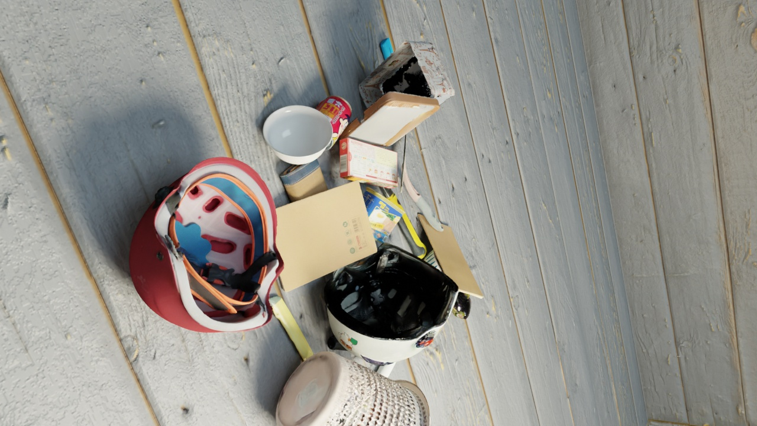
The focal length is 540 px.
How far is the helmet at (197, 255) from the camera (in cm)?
74.8
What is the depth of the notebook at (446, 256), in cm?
131.4
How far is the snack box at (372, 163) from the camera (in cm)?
110.3
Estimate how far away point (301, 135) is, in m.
0.92
